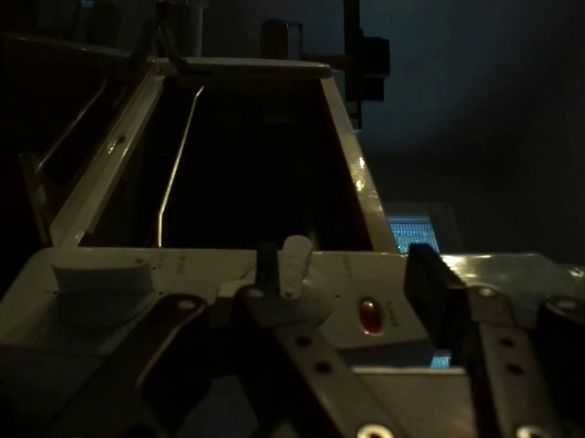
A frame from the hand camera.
Q1. The end knob at pixel <101, 277> and the spot at <371, 202>: which one is nearer to the camera? Reply in plain English.
A1. The end knob at pixel <101, 277> is closest.

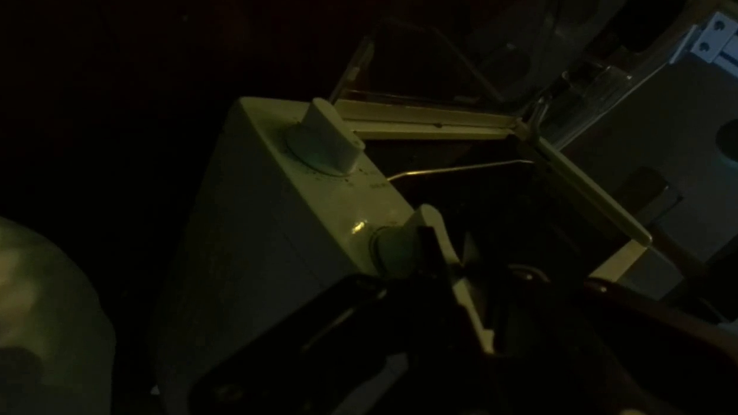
Q2. The spot at <353, 171> and the top knob at pixel <396, 244>: which one is nearer to the camera? Reply in plain English.
A2. The top knob at pixel <396, 244> is closest.

